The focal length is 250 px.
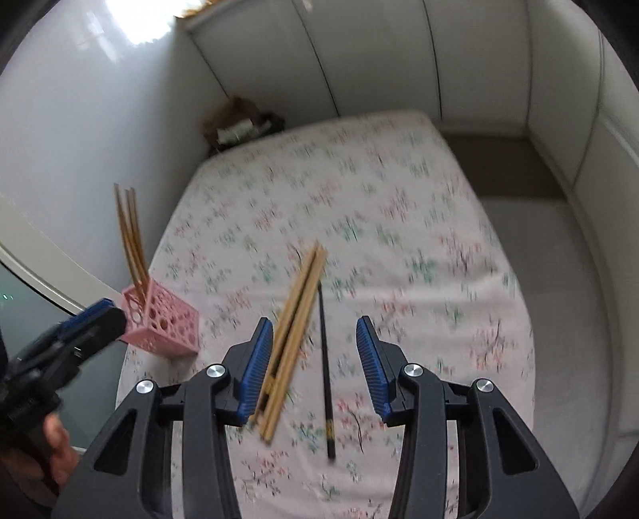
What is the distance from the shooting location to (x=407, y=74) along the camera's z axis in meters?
0.607

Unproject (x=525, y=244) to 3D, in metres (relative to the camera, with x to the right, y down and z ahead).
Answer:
(0.587, -0.057, 0.497)

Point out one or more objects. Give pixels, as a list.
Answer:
- brown bag [236,119]

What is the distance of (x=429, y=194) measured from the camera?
0.303 meters

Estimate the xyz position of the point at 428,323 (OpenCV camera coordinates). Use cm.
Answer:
(11.4, 5.9, 22.4)

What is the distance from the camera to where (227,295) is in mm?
330

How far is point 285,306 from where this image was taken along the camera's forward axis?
0.955 feet

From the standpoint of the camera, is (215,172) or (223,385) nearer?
(223,385)

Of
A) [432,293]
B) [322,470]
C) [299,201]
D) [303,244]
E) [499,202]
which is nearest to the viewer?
[322,470]

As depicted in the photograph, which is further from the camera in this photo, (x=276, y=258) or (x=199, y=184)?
(x=199, y=184)

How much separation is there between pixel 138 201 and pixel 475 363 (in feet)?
2.396

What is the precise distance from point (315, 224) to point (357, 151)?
16.6 centimetres

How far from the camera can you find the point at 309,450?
0.635ft

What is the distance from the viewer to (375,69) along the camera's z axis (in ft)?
2.031

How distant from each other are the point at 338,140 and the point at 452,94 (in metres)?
0.615

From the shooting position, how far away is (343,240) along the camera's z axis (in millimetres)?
314

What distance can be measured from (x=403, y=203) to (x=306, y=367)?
24.0 cm

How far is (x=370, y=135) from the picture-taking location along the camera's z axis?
404 millimetres
